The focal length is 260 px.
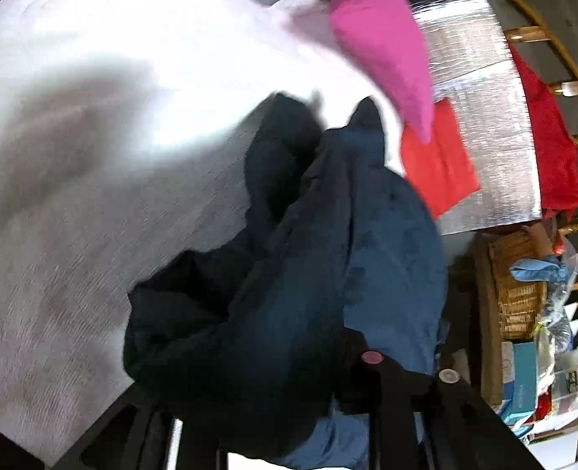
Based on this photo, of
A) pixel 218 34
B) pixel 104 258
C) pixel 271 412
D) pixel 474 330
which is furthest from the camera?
pixel 474 330

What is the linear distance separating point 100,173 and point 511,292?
1.07 m

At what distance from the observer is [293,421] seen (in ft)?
0.22

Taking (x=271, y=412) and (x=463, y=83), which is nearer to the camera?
(x=271, y=412)

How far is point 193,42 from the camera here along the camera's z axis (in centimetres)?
14.5

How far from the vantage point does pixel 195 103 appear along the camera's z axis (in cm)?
14.0

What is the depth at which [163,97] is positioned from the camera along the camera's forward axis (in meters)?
0.12

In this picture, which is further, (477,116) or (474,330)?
(474,330)

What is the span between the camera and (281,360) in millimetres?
73

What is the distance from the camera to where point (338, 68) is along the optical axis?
42.3cm

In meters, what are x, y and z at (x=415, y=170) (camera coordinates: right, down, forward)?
(0.405, -0.210, 0.742)

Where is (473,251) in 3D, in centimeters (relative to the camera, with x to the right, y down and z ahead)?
(89.5, 7.1, 101.9)

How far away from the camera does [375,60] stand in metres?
0.37

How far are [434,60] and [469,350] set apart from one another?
3.919 feet

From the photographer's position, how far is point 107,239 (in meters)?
0.09

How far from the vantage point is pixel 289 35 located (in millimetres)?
304

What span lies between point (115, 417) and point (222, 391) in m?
0.04

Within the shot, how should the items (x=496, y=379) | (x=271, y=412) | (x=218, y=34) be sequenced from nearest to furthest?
(x=271, y=412)
(x=218, y=34)
(x=496, y=379)

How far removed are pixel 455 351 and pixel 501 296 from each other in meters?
0.36

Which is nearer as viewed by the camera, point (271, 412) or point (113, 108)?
point (271, 412)

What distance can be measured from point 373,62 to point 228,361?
0.51 m

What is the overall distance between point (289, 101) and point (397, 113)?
44.0 centimetres

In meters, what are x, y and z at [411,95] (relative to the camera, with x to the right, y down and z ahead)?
(0.247, -0.286, 0.427)
